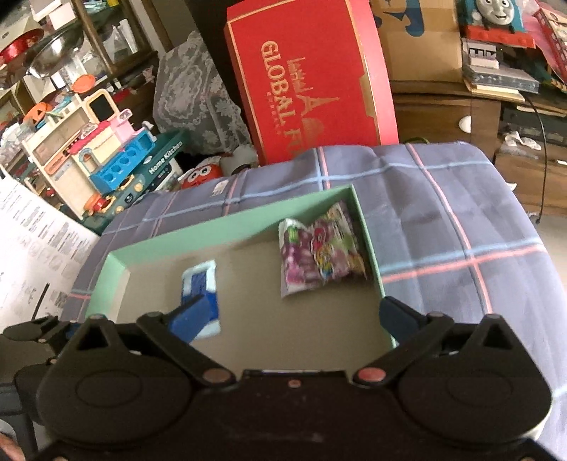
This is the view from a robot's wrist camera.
[request] If I'm looking through this camera, how far away is point (457, 176)? Answer in millimetres.
[reply] approx. 317 mm
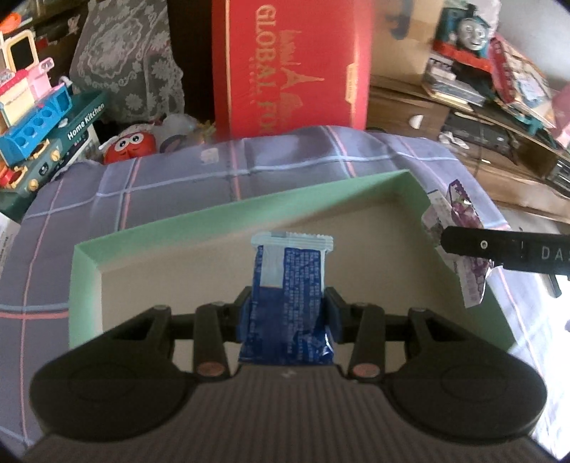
[request] If I'm looking through this camera, how far away is point (95, 294)? Answer in millimetres.
[reply] approx. 215 mm
